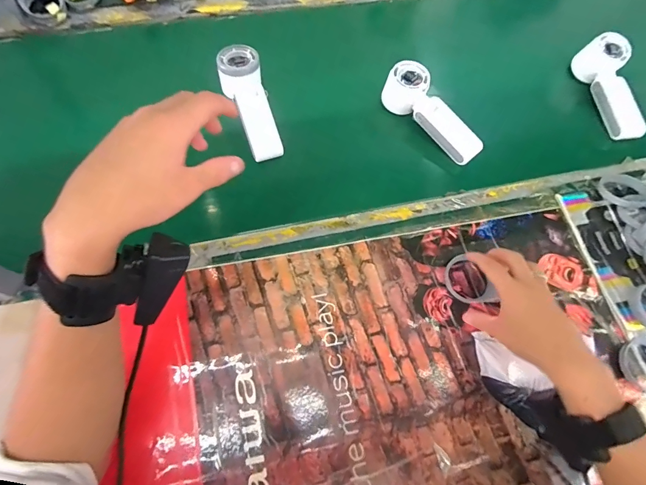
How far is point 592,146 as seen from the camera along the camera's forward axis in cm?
61.3

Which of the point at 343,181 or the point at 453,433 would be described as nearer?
the point at 453,433

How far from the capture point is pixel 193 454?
1.162ft

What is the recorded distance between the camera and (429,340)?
0.43 meters

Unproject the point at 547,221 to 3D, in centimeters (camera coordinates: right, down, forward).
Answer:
(29.6, -2.8, 50.4)

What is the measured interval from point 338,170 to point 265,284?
0.22 m

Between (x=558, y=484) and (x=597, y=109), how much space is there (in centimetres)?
54.3

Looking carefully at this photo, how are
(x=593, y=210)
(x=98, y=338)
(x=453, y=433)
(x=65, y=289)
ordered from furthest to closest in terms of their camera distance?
(x=593, y=210)
(x=453, y=433)
(x=98, y=338)
(x=65, y=289)

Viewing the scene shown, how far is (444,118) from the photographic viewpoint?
53.2 centimetres

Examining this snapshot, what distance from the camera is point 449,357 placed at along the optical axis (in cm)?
42.2

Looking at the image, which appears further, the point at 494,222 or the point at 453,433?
the point at 494,222

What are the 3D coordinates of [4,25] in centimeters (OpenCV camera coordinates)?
(-49.3, -33.5, 52.9)

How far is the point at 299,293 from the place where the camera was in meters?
0.42

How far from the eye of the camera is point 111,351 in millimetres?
273

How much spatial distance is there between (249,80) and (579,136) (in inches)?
21.38

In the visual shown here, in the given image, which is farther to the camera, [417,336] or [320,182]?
[320,182]

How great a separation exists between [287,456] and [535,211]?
0.43 metres

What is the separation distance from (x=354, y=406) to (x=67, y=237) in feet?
1.03

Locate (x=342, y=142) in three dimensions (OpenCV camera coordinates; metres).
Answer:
(0.027, -0.148, 0.539)

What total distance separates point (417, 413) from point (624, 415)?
0.17 meters

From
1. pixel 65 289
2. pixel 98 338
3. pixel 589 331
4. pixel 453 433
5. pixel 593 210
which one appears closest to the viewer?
pixel 65 289

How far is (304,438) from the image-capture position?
0.37 m

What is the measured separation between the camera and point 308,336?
0.41 m
